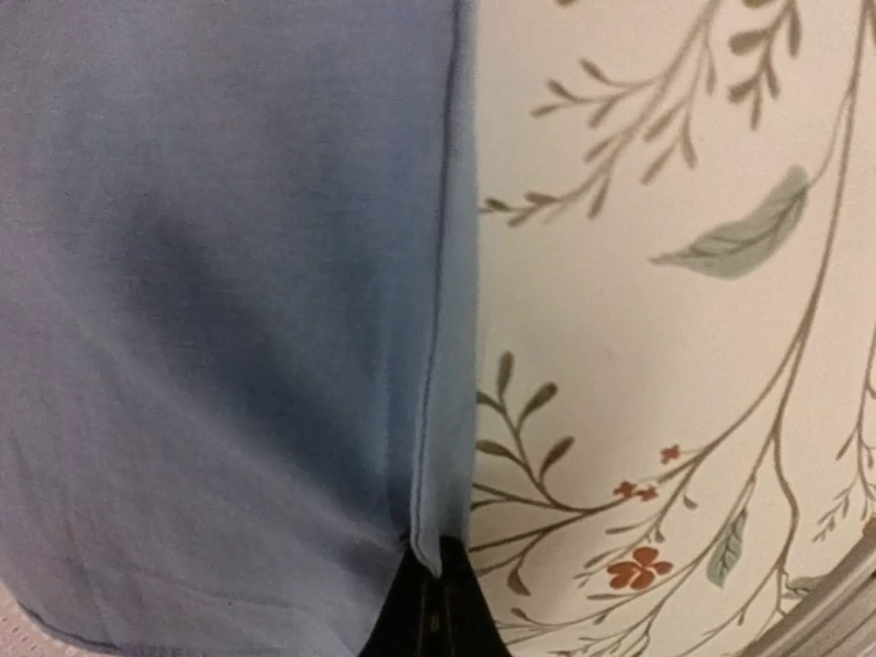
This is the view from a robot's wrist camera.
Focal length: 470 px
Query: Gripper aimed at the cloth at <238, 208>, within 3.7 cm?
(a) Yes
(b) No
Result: b
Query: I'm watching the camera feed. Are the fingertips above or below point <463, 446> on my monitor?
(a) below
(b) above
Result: a
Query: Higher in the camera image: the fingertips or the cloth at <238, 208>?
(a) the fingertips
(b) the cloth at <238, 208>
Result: b
